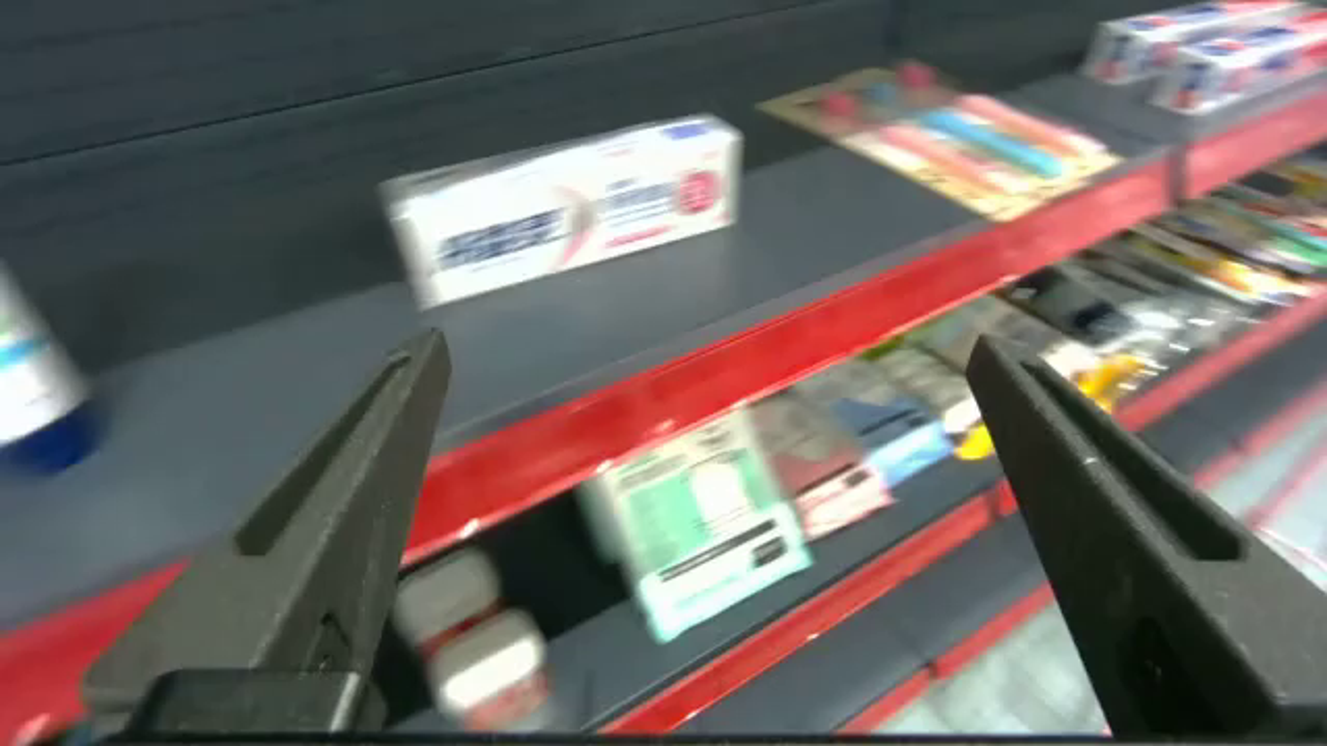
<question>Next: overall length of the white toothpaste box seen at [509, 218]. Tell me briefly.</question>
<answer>Around 0.201 meters, longest side.</answer>
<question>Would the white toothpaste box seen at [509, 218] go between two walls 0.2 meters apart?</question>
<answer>Yes.</answer>
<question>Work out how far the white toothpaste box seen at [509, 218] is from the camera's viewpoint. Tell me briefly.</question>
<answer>The white toothpaste box seen at [509, 218] sits about 0.370 meters away.</answer>
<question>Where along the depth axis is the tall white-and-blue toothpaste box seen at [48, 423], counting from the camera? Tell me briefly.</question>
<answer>I'd estimate 0.292 meters.</answer>
